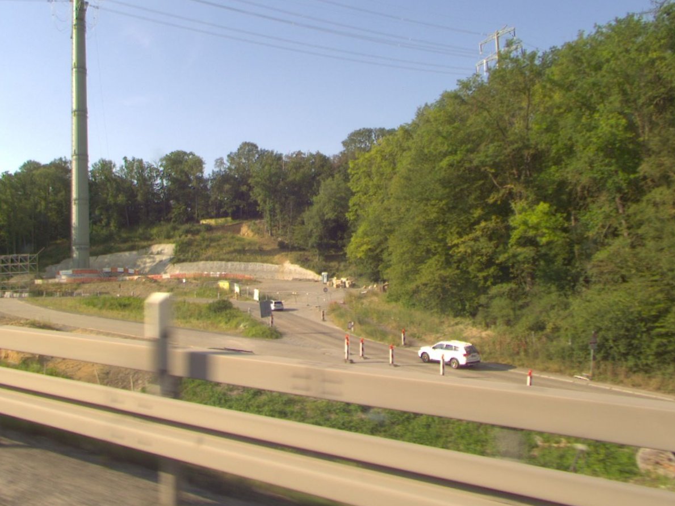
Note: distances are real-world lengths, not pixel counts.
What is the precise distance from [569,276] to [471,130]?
611 inches

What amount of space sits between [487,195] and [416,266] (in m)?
9.38

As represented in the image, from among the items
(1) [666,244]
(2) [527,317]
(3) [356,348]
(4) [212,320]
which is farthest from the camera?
(4) [212,320]

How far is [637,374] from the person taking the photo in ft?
119

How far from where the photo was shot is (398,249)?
5421cm

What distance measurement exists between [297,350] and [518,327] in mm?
17308

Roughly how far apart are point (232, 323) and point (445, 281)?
88.0ft

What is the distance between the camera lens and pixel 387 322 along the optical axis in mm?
60586

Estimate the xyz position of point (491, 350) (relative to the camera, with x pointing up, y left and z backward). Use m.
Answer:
(-7.11, -11.56, -43.96)

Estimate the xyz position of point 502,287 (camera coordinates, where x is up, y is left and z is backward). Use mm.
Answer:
(-2792, -13666, -48267)

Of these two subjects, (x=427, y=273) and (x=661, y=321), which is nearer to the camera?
(x=661, y=321)

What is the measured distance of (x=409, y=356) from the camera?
44.6m

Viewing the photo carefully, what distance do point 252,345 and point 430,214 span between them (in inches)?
758

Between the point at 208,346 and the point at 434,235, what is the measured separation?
78.7 ft

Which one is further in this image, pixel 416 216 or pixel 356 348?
pixel 416 216

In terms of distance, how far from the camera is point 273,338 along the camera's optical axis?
5362cm

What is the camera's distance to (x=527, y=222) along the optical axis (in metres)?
43.6

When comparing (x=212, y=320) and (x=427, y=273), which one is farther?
(x=212, y=320)

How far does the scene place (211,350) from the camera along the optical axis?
41.8 metres

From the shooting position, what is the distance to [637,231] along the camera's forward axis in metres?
41.0

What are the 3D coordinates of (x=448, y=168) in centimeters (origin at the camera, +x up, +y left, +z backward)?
(746, -1008, -5221)

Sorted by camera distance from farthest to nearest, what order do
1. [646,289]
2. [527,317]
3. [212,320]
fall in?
[212,320] → [527,317] → [646,289]

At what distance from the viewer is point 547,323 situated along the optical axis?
4225 cm
